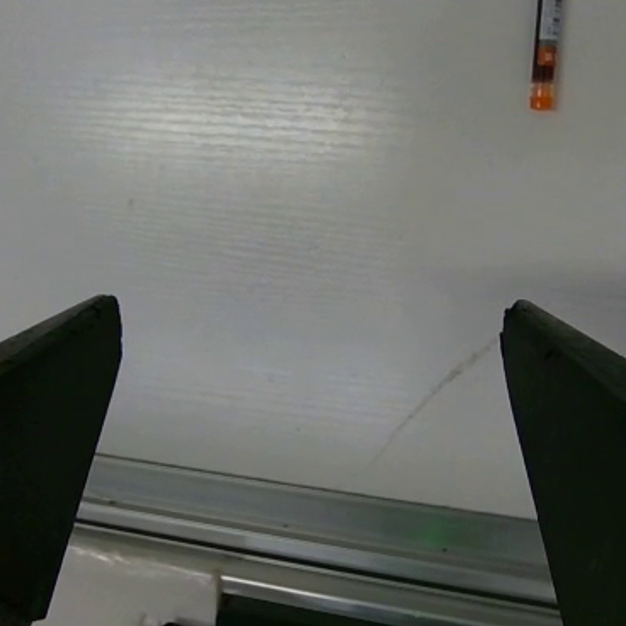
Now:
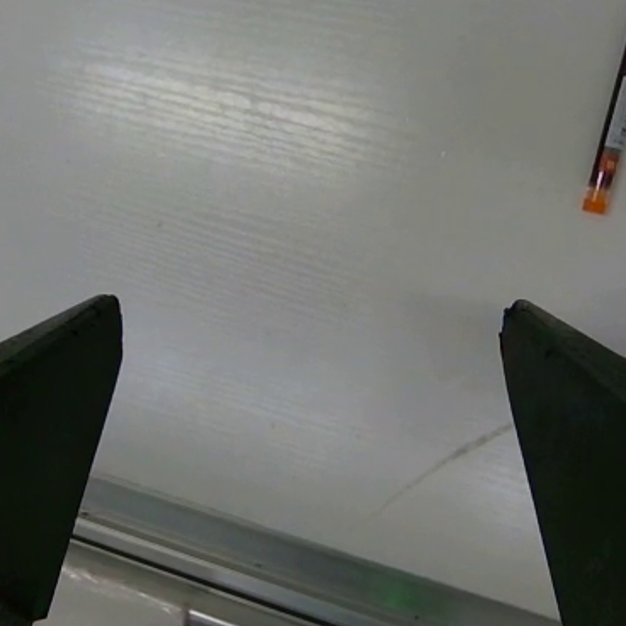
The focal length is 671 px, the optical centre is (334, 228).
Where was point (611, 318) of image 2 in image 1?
[580, 212]
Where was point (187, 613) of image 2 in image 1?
[220, 579]
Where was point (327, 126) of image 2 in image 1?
[271, 76]
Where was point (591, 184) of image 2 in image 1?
[534, 80]
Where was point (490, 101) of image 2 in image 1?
[423, 19]
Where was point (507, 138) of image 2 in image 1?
[446, 53]
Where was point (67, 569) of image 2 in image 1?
[98, 554]
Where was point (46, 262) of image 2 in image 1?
[32, 260]
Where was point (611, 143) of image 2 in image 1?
[546, 35]
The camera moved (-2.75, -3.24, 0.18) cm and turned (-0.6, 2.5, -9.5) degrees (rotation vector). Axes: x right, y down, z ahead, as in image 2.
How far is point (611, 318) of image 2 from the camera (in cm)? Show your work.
Match in image 1: (580, 212)
Lens distortion: small
Corrected for the turn = (580, 212) rotated by (0.6, -2.5, 9.5) degrees = (547, 243)
Shift in y = 243 - 318 = -75 px
Pixels from centre = 243 - 228 = 15 px
Depth = (focal length · move down - pixels from centre · move ahead) / shift = (671 · (-3.24) - 15 · 0.18) / (-75) = (-2174.04 - 2.7) / (-75) = -2176.74 / (-75) = 29.0 cm
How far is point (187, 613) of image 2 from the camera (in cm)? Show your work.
Match in image 1: (220, 579)
Lens distortion: small
Corrected for the turn = (220, 579) rotated by (0.6, -2.5, 9.5) degrees = (134, 548)
Shift in y = 548 - 613 = -65 px
Pixels from centre = 548 - 228 = 320 px
Depth = (focal length · move down - pixels from centre · move ahead) / shift = (671 · (-3.24) - 320 · 0.18) / (-65) = (-2174.04 - 57.6) / (-65) = -2231.64 / (-65) = 34.3 cm
